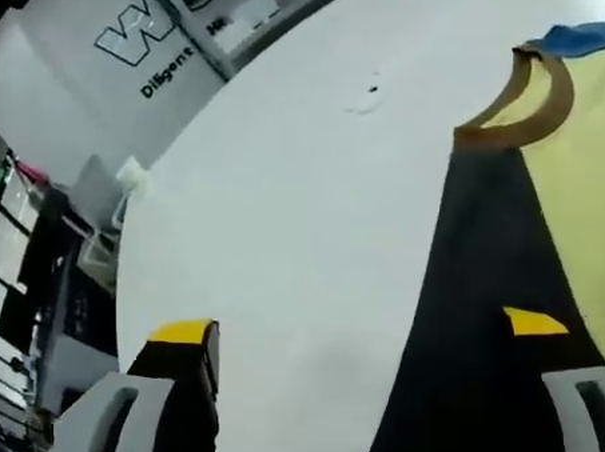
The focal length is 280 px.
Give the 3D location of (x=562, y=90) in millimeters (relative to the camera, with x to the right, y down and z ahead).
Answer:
(185, -94, 121)

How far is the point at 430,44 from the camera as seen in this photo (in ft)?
0.846

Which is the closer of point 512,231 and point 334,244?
point 512,231

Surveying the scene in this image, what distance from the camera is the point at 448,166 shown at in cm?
16.8

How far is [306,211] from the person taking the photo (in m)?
0.232

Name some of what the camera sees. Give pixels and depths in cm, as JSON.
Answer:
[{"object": "white desk", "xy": [283, 216], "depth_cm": 24.5}, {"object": "brown collar", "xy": [524, 103], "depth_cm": 14.0}]

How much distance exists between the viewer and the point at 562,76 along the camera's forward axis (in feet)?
0.407

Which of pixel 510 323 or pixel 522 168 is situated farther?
pixel 522 168

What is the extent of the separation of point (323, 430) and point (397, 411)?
0.047 m

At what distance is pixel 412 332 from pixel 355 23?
1.769 ft

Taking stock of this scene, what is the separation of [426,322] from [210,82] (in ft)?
8.101

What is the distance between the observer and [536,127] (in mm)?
128

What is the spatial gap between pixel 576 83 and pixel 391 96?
0.175 m

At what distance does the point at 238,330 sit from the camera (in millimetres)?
211

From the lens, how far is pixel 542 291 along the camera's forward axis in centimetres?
9.3

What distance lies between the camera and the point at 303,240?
0.217m

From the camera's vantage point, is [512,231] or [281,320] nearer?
[512,231]

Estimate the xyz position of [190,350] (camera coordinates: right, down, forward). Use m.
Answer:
(-0.040, 0.043, 0.087)
